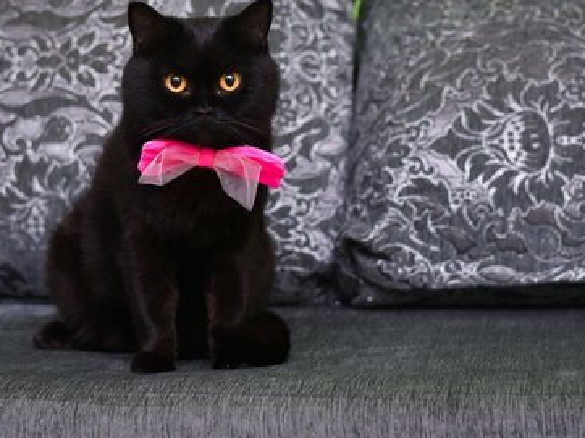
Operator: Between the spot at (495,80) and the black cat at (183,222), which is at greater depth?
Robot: The spot at (495,80).
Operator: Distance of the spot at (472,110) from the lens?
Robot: 5.2 ft.
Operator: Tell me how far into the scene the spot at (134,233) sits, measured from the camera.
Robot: 4.5 ft.
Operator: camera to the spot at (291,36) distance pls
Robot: 5.5 ft.
